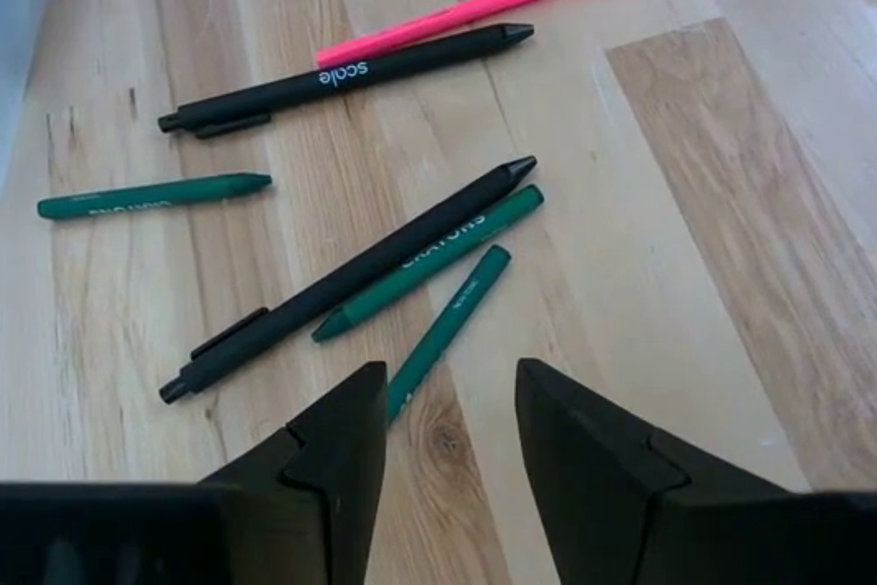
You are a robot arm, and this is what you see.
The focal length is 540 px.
(1) How much lateral travel brings the tool tip in line with the black pen located at (x=231, y=112)?
Solution: left: 7.6 centimetres
(2) With depth held fixed, what translation aligns the gripper with the green pen located at (x=239, y=183)?
Solution: left: 7.0 centimetres, up: 2.7 centimetres
(3) State the lateral offset of the green crayon located at (x=399, y=282) with respect to the gripper tips.
Solution: left: 1.3 centimetres
(4) how far away is the green pen located at (x=239, y=183) from the camera in this shot
Solution: approx. 19.2 centimetres
